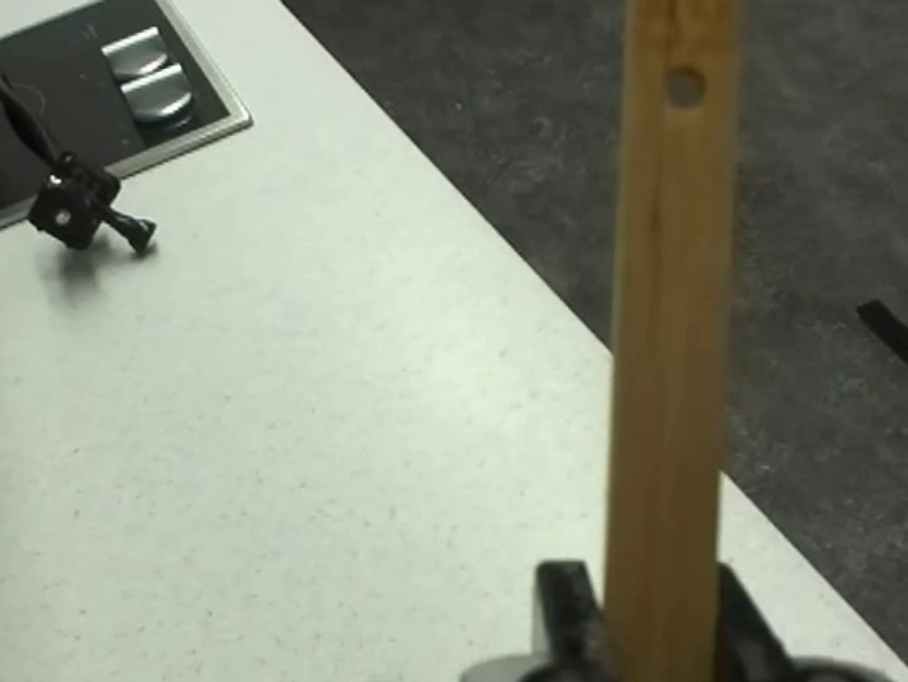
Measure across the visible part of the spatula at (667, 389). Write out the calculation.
Physical span ≈ 1.4 cm
Edge pixels: (613, 388), (723, 392)
Apparent span = √((723 - 613)² + (392 - 388)²) = 110 px
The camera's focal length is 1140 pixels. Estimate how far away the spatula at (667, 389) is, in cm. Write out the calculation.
Depth = focal length × physical span / apparent span = 1140 × 1.4 / 110 = 14.5 cm
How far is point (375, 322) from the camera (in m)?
0.521
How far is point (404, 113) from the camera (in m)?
2.446
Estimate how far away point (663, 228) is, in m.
0.141
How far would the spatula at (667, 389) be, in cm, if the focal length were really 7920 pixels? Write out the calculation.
Depth = focal length × physical span / apparent span = 7920 × 1.4 / 110 = 100.8 cm
